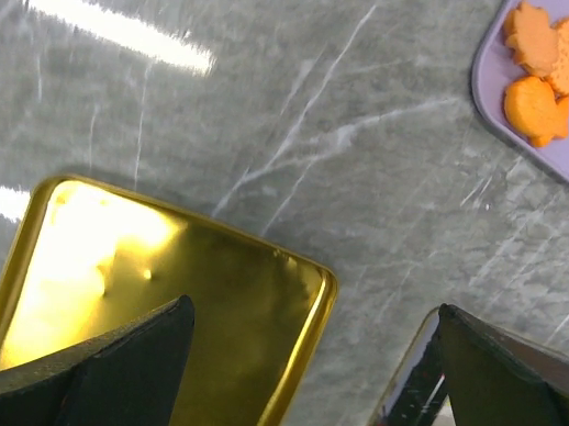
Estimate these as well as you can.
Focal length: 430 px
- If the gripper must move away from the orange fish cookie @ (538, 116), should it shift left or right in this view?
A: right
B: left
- B
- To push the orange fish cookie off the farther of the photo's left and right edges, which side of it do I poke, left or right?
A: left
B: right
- B
